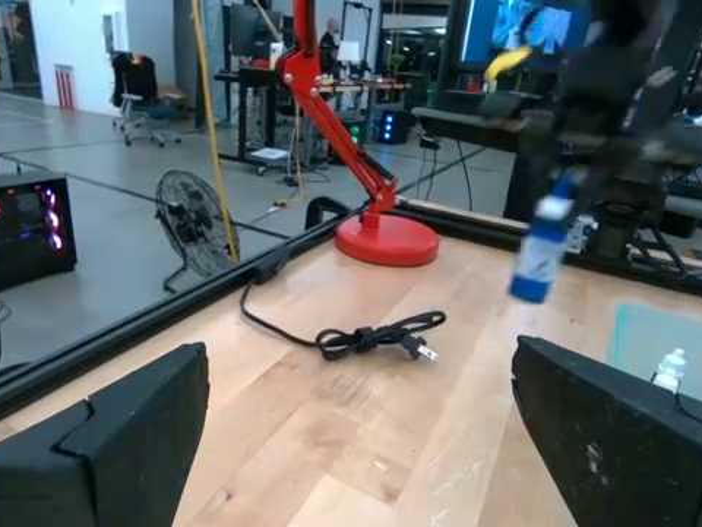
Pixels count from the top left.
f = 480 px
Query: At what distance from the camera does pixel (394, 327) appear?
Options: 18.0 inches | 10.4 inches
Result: 18.0 inches
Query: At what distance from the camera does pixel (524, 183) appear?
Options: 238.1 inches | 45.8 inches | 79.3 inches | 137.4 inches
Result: 45.8 inches
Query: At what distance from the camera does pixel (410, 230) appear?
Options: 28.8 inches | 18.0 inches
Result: 28.8 inches
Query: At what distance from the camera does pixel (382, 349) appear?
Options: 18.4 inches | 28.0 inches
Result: 18.4 inches
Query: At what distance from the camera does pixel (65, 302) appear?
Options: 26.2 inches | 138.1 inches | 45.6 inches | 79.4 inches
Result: 79.4 inches
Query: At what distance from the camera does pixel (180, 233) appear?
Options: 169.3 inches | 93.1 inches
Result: 93.1 inches
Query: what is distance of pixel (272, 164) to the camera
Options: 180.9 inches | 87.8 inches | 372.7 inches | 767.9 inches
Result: 180.9 inches
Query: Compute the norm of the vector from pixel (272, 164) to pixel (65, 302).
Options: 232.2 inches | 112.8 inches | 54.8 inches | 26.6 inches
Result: 112.8 inches
